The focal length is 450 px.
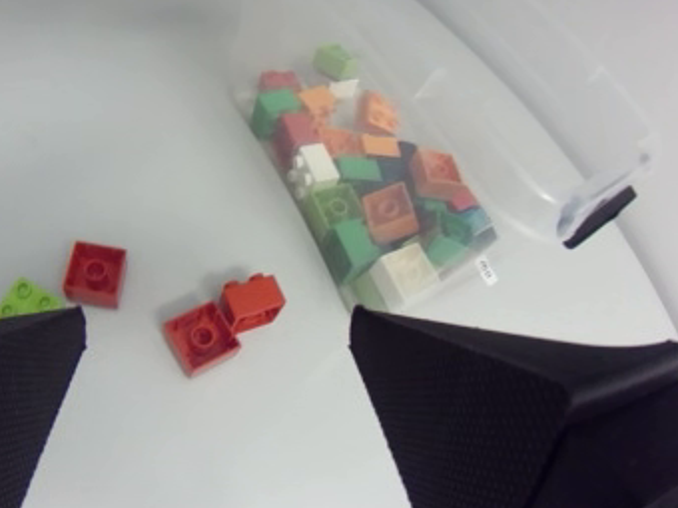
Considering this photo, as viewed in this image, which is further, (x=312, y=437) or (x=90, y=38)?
(x=90, y=38)

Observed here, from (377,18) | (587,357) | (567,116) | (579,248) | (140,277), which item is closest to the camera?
(587,357)

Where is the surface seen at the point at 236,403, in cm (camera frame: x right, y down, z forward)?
(-5.5, 8.7, 24.6)

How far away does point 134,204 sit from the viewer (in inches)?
11.14

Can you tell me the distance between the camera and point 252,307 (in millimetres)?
245

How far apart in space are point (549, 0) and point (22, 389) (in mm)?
628

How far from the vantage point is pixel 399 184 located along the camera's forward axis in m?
0.22

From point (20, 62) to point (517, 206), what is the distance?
0.41 m

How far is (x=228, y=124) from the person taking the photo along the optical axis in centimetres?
34.9

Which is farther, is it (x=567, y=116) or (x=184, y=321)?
(x=567, y=116)

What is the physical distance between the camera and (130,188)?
287mm

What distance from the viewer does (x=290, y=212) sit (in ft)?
1.07

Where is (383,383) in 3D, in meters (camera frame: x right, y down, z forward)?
(0.011, 0.030, 0.102)

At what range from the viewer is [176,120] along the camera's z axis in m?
0.33

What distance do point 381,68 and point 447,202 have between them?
65mm

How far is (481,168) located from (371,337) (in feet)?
0.26

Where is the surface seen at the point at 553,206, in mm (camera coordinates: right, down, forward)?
(75, -14, 144)

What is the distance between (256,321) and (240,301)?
28 millimetres

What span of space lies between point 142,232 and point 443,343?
244mm

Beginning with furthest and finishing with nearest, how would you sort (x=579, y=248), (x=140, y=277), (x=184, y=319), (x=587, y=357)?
(x=579, y=248), (x=140, y=277), (x=184, y=319), (x=587, y=357)

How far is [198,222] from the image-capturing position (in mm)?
294

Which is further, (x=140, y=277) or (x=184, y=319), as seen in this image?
(x=140, y=277)

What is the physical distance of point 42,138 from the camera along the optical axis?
278mm
